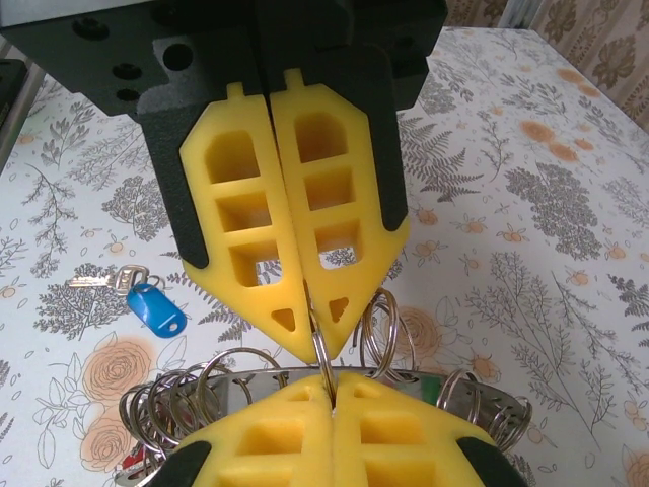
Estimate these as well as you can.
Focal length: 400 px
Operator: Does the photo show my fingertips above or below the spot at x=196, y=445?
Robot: Above.
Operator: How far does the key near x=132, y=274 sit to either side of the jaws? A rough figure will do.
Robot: Left 14 centimetres.
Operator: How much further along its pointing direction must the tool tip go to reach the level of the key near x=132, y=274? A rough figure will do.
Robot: ~18 centimetres.
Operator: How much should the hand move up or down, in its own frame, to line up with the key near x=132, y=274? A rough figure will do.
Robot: Down 7 centimetres.
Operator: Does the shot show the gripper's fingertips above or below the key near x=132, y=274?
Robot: Below.
